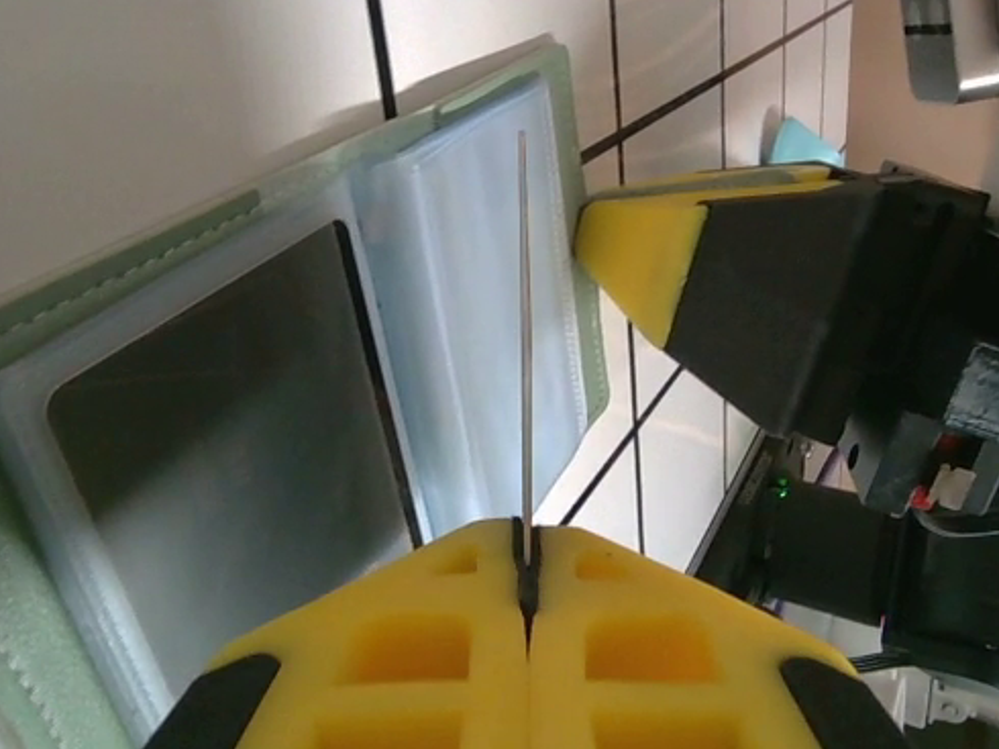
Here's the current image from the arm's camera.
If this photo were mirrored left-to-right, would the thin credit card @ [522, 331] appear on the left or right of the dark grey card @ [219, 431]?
Left.
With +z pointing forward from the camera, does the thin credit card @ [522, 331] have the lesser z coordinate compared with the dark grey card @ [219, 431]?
No.
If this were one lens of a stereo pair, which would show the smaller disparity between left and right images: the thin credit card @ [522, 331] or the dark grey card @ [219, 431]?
The thin credit card.
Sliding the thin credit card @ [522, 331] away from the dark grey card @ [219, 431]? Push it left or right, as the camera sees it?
Right.
